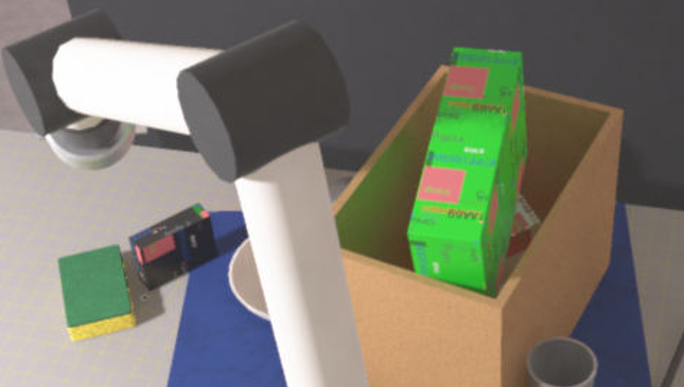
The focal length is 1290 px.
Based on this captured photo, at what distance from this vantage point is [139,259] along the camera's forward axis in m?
1.46

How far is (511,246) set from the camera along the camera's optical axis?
4.248 feet

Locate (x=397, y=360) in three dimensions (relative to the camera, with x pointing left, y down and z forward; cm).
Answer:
(-5.4, 16.2, 125.3)

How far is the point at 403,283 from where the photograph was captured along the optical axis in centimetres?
117.4

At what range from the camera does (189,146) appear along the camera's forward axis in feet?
6.84

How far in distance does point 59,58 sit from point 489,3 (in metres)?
0.92

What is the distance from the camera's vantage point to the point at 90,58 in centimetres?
90.5

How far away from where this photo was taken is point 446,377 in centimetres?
123.1

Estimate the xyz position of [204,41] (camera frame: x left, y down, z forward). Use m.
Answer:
(0.206, -0.227, 1.928)

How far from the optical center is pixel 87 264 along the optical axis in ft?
4.88

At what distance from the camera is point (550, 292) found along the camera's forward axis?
1.26m

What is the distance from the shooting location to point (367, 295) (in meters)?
1.21

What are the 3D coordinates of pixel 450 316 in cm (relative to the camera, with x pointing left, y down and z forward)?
(-9.8, 11.1, 117.0)
